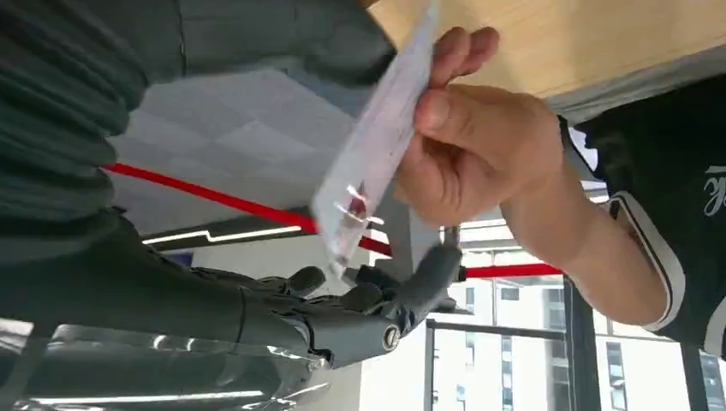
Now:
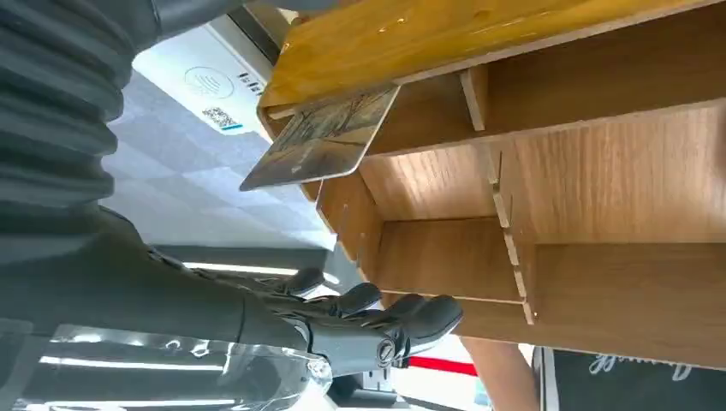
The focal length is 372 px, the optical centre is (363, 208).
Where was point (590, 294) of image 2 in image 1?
out of view
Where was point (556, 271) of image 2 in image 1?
out of view
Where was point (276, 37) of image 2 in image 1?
out of view
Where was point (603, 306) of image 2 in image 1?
out of view
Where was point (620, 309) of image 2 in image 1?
out of view
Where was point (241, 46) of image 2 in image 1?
out of view
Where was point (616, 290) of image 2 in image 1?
out of view
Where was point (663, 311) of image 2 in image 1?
out of view
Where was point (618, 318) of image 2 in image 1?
out of view
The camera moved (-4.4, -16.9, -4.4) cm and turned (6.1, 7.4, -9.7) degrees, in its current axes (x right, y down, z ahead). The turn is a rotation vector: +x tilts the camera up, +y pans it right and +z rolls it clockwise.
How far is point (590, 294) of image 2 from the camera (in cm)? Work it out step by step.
In image 1: out of view, so can't triangulate
Depth by eye ≈ 20.6 cm
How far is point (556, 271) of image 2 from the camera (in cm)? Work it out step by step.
In image 1: out of view, so can't triangulate
Depth by eye ≈ 22.1 cm
